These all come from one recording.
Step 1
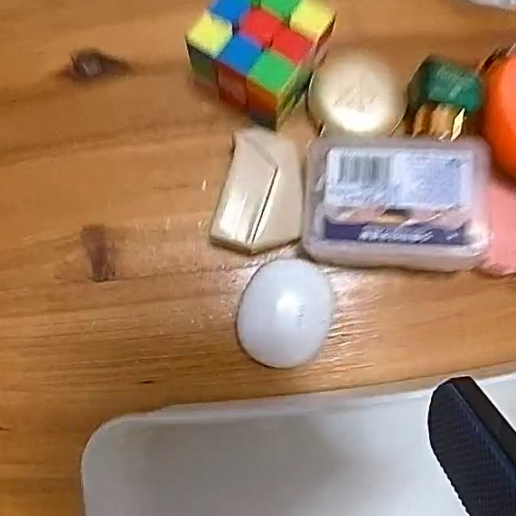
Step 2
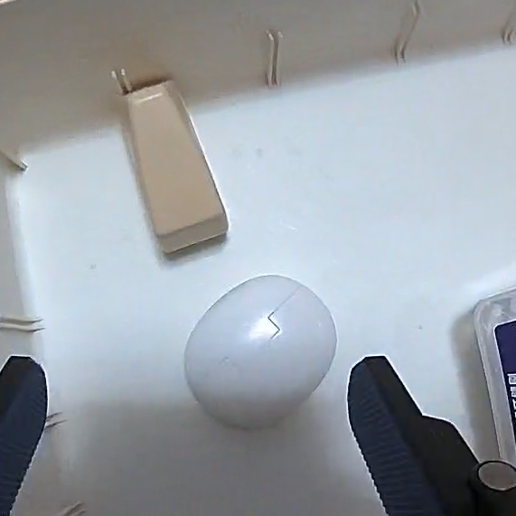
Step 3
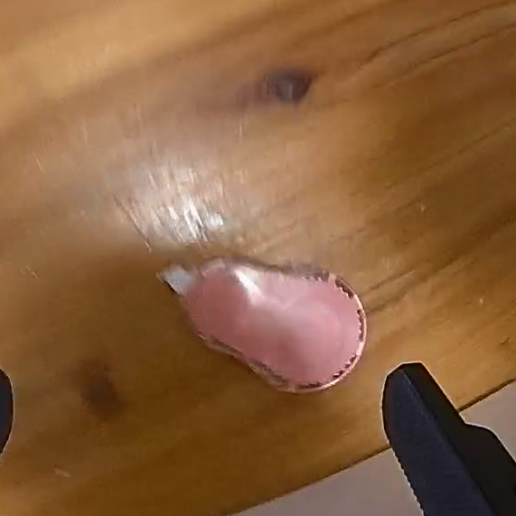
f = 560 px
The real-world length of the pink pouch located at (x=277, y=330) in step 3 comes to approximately 6.7cm.
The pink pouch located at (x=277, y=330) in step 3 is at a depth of 19.6cm.
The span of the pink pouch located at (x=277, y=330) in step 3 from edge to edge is 3.9cm.
